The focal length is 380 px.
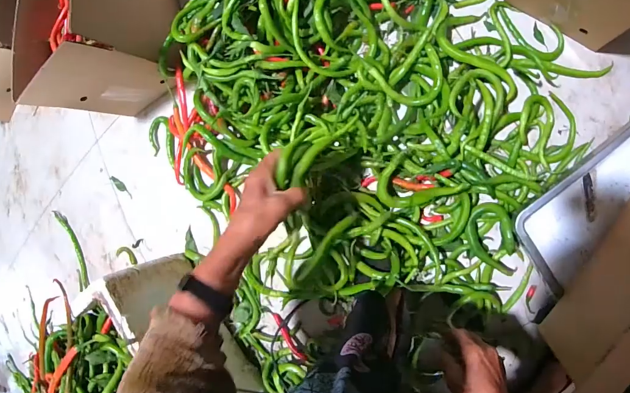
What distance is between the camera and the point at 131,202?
80.0 centimetres

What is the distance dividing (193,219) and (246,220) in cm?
36.2

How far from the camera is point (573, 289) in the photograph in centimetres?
42.2

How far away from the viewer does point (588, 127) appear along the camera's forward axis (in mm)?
501

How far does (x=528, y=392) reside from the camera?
576 millimetres

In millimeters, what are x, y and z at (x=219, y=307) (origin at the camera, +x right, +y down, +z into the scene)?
(-110, 122, 399)

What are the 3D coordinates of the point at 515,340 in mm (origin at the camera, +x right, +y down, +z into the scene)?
(349, 265, 566)

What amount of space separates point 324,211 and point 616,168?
1.528 ft

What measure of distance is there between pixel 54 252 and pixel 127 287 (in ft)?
2.062

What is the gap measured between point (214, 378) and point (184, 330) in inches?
2.72

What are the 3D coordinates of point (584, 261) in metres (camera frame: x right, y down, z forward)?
(0.379, 0.098, 0.428)

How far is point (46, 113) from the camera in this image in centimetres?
87.6

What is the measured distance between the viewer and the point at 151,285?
0.612 metres

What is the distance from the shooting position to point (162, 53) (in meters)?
0.596

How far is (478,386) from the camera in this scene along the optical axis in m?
0.356

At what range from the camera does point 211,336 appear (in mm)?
384
